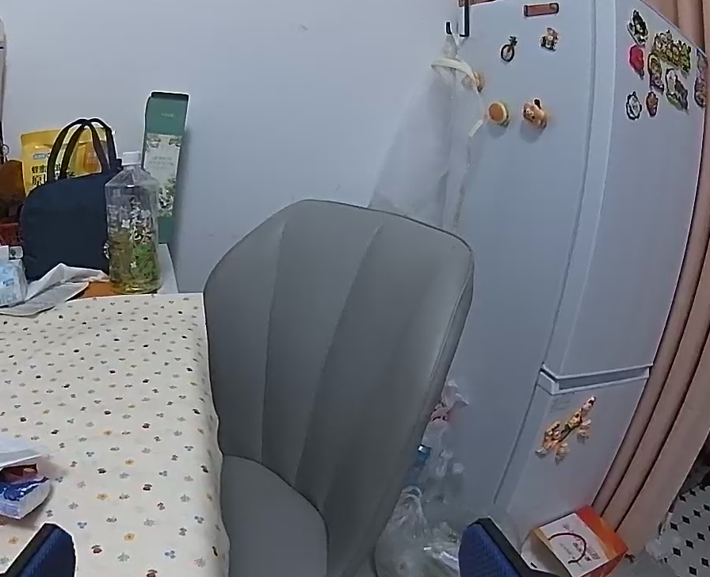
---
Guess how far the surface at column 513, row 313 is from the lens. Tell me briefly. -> Depth: 1124 millimeters.
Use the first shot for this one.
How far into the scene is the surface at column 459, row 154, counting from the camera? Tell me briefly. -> About 1204 millimeters from the camera.
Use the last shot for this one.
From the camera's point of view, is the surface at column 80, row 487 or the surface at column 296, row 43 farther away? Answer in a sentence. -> The surface at column 296, row 43 is more distant.
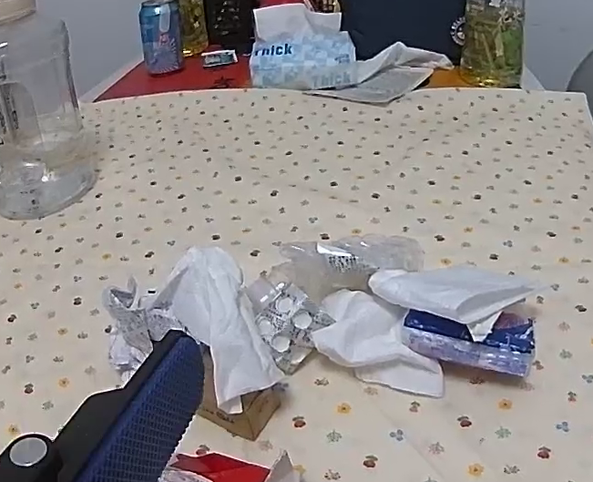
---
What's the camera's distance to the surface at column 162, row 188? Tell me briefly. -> Depth: 536 millimeters.
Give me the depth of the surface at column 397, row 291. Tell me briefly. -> 304 millimeters or so.
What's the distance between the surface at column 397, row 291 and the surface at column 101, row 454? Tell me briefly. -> Around 240 millimeters, point to point.
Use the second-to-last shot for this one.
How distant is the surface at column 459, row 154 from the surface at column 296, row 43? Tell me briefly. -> Roughly 491 millimeters.
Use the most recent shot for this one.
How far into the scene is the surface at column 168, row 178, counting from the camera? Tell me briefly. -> 554 millimeters or so.
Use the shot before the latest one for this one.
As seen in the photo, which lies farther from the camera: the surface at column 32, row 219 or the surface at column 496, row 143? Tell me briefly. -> Probably the surface at column 496, row 143.
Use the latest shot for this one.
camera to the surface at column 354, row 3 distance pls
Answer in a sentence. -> Its depth is about 768 millimeters.
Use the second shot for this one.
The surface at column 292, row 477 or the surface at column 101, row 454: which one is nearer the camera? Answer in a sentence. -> The surface at column 101, row 454 is closer.
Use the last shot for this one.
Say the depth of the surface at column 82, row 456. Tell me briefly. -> Maybe 79 millimeters.
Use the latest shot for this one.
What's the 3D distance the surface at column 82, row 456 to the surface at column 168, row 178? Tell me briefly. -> ~494 millimeters
